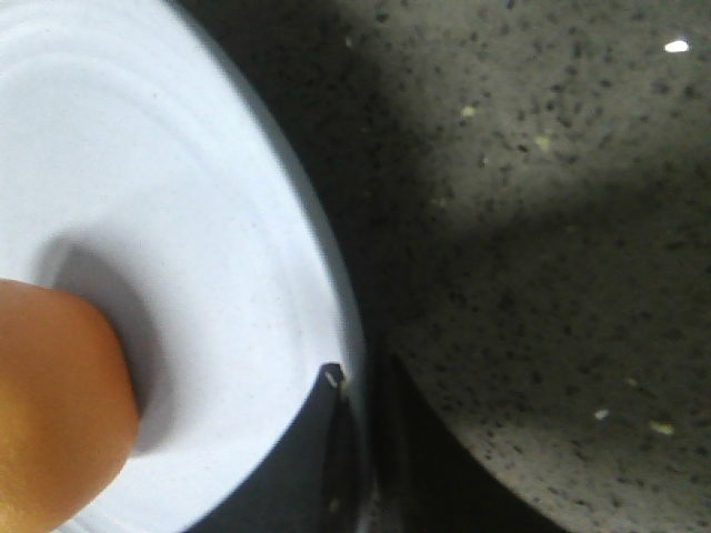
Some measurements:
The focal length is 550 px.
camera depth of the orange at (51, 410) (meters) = 0.138
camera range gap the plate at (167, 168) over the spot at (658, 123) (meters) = 0.042
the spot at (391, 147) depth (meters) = 0.131
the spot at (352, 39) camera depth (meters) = 0.131
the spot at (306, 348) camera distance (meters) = 0.131
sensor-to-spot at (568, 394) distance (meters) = 0.121
